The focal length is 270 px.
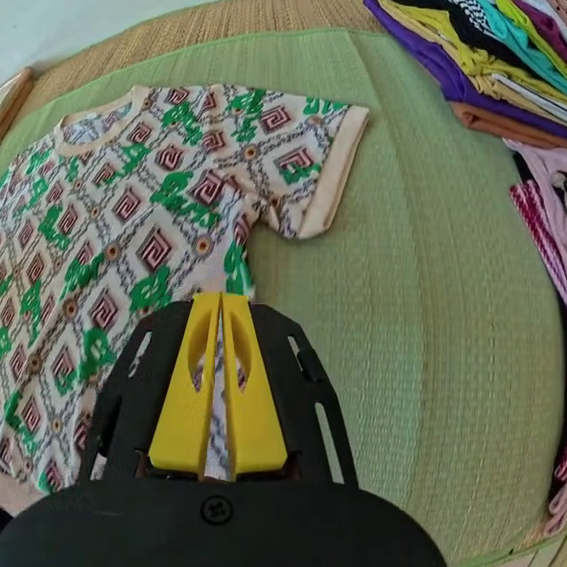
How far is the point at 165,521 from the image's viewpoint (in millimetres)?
35

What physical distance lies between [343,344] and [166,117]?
1.155 feet

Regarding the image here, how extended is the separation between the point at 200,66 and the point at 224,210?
11.61 inches

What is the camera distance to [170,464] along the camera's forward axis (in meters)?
0.051

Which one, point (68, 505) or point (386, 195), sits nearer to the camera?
point (68, 505)

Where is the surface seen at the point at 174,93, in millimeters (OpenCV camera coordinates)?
(-143, -284, 319)

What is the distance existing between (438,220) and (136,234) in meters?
0.298

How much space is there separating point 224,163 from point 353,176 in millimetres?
132

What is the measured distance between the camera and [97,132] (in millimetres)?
314

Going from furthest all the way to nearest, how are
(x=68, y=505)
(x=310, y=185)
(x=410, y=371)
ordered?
(x=310, y=185), (x=410, y=371), (x=68, y=505)

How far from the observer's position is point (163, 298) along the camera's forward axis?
0.740ft

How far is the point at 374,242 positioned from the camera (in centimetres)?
23.0

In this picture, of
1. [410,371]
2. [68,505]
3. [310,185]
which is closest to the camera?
[68,505]

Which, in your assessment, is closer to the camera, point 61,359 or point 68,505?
point 68,505

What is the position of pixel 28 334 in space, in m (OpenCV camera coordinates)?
(-0.311, 0.059, 0.226)

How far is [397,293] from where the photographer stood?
0.216 meters

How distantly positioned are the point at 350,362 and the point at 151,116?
0.392 metres

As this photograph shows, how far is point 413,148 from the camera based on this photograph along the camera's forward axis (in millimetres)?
259

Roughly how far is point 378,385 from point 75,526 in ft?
0.672

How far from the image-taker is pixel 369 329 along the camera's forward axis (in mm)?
209

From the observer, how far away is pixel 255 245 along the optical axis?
0.237 meters

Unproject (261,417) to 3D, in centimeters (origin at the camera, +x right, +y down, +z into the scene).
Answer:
(-0.5, 3.6, 6.7)

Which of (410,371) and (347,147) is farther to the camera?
(347,147)
